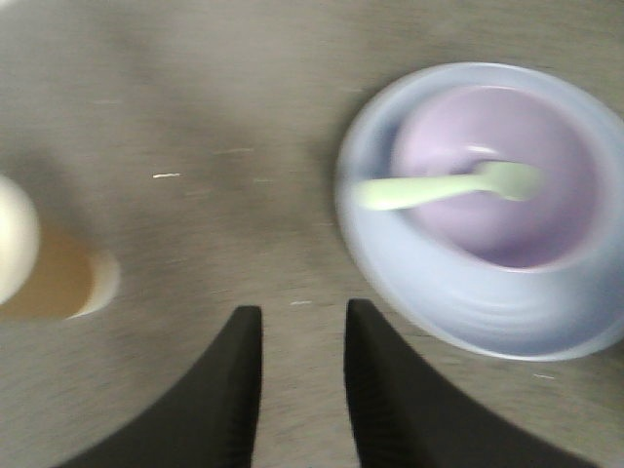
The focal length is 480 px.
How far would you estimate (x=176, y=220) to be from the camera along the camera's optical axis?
39.0 cm

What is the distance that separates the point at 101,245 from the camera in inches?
15.31

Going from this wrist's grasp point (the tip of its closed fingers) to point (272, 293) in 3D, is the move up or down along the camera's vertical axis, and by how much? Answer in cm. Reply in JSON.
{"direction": "down", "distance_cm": 3.2}

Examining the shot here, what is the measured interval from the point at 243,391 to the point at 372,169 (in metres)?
0.29

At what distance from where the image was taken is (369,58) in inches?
16.43

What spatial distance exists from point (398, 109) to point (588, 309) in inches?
7.62

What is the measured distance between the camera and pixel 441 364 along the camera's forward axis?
1.136 feet

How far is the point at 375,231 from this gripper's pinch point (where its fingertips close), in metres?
0.23

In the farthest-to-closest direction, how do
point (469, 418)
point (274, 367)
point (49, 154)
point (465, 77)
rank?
point (49, 154), point (465, 77), point (274, 367), point (469, 418)

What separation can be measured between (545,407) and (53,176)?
41.6 centimetres

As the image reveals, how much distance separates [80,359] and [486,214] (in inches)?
12.68

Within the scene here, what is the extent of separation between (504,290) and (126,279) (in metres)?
0.28

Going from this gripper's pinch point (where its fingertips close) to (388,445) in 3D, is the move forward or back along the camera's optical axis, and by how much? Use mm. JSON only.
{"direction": "back", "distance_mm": 42}

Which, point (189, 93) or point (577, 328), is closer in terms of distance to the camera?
point (577, 328)

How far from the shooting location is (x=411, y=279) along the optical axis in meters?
0.34

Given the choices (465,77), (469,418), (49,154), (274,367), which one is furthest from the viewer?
(49,154)

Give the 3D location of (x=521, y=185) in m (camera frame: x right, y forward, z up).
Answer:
(0.162, 0.367, 0.020)

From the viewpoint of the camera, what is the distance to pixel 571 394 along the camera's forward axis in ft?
1.09

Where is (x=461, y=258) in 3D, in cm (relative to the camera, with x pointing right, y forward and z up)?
(11.4, 35.5, -3.4)

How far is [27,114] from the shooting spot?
43.0 cm

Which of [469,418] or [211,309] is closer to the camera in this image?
[469,418]

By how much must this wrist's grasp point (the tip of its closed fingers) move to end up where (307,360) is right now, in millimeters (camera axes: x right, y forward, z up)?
(2, 231, -77)

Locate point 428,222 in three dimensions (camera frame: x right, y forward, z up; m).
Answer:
(0.092, 0.362, -0.008)

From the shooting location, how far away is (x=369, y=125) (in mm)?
364

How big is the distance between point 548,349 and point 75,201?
37.0 centimetres

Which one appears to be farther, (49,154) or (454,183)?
(49,154)

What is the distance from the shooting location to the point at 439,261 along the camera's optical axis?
35.4cm
